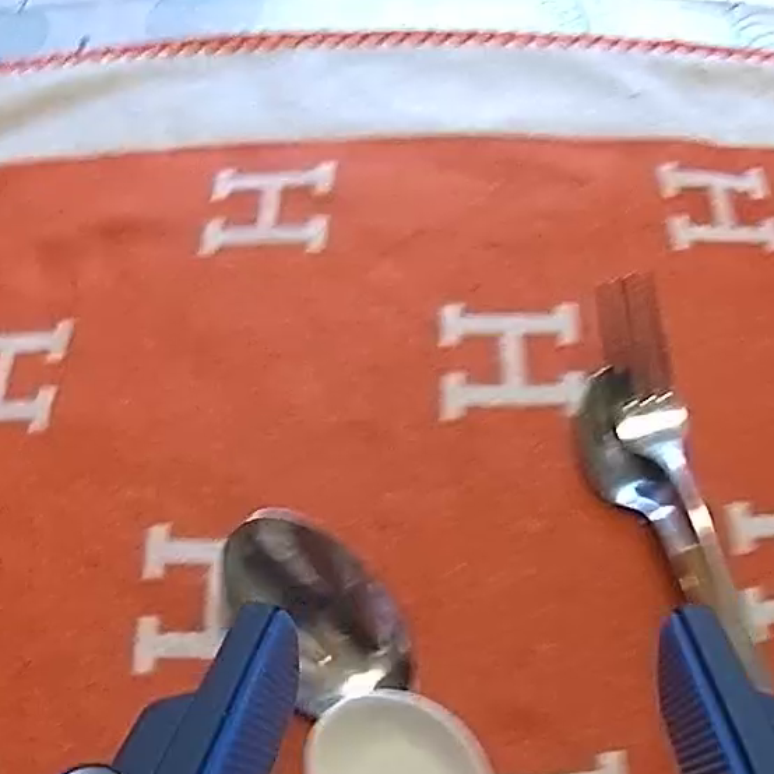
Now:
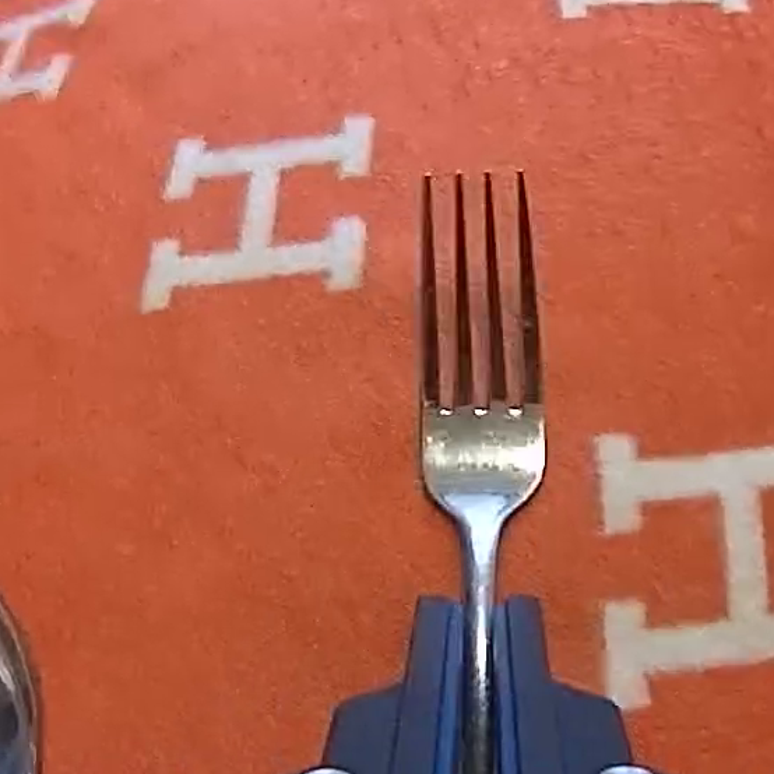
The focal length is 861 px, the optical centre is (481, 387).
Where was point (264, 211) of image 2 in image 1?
[516, 361]
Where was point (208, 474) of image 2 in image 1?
[511, 520]
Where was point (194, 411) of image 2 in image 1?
[494, 483]
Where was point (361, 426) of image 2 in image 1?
[600, 495]
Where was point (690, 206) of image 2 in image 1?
[761, 376]
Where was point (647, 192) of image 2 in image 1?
[737, 367]
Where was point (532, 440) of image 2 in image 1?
[696, 504]
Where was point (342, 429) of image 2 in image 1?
[589, 496]
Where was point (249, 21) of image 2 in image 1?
[467, 219]
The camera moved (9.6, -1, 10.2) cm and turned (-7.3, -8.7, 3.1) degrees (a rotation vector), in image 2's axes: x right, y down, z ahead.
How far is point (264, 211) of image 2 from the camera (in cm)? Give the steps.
Match in image 1: (516, 361)
Lens distortion: too large to triangulate
Depth by eye ≈ 16.9 cm
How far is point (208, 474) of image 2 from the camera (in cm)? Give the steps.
Match in image 1: (511, 520)
Lens distortion: too large to triangulate
Depth by eye ≈ 14.5 cm
